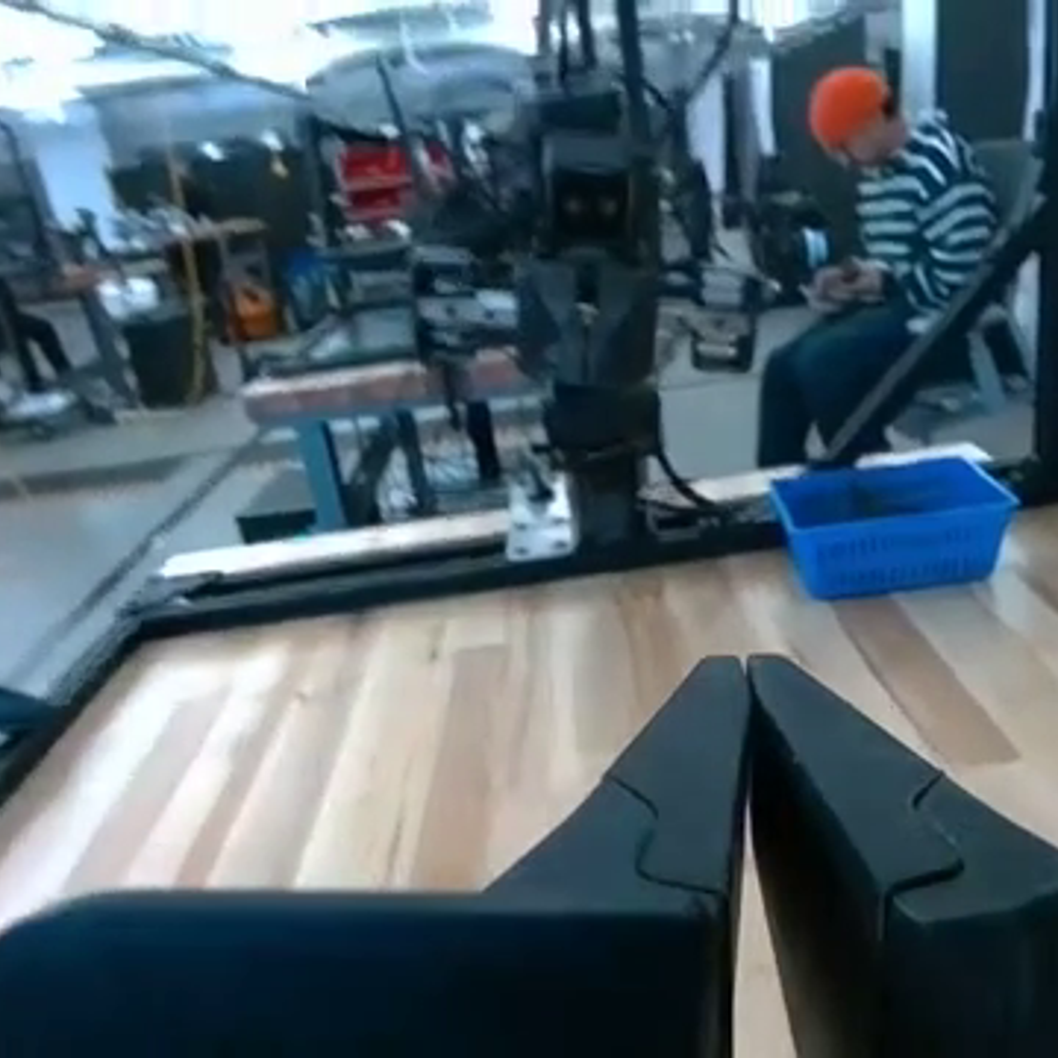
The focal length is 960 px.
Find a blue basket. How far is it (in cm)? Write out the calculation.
Position in the image: (897, 527)
Opposite edges: (790, 539), (1009, 514)
Apparent size = √((1009 − 790)² + (539 − 514)²) = 220 px
Actual size ≈ 14.4 cm
Depth = focal length × actual size / apparent size = 960 × 14.4 / 220 = 62.8 cm
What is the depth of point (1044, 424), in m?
0.737
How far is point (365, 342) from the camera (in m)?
2.000
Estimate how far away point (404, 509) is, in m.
2.710
